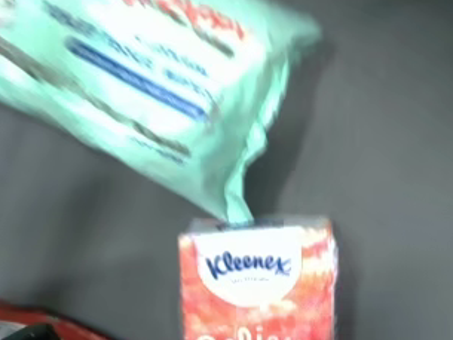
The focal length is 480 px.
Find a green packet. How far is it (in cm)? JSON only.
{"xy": [95, 30], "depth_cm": 15.0}
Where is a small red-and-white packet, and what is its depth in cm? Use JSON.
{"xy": [260, 267], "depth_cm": 16.9}
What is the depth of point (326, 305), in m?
0.173
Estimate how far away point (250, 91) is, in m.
0.155
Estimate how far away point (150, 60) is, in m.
0.150
